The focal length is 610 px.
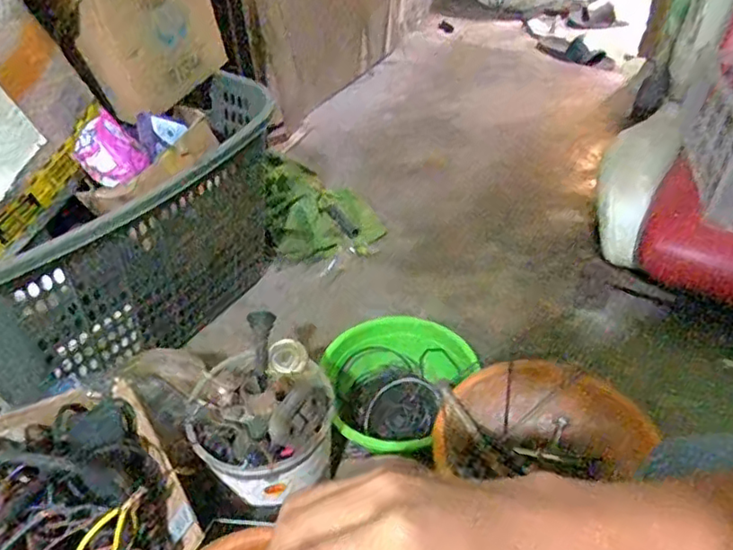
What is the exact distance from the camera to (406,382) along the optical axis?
861 mm

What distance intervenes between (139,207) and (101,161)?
0.075 meters

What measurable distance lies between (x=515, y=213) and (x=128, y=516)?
91.5cm

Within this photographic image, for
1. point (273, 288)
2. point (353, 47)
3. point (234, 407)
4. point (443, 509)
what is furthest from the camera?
point (353, 47)

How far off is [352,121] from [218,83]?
38.1 centimetres

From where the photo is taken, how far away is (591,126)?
4.679 feet

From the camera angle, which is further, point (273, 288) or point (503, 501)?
point (273, 288)

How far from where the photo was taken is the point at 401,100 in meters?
1.289

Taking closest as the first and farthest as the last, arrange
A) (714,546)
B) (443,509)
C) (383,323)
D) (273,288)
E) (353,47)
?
(443,509) < (714,546) < (383,323) < (273,288) < (353,47)

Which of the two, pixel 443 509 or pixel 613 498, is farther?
pixel 613 498

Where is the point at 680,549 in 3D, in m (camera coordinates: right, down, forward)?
(0.168, 0.147, 0.326)

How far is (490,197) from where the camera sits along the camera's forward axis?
1196mm

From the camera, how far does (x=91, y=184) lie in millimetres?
817

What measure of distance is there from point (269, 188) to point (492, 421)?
0.562 metres

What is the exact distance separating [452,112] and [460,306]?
482mm

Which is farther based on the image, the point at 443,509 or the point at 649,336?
the point at 649,336

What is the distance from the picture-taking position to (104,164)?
31.53 inches

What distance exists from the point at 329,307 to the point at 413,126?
48.6 cm

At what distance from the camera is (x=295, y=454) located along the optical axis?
2.180 feet

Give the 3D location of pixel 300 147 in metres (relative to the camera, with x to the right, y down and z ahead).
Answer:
(-0.140, -0.269, 1.294)

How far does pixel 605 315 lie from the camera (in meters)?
1.004

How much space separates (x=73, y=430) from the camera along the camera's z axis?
60.9cm

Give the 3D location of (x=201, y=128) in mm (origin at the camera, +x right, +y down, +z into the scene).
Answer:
(-232, -207, 861)
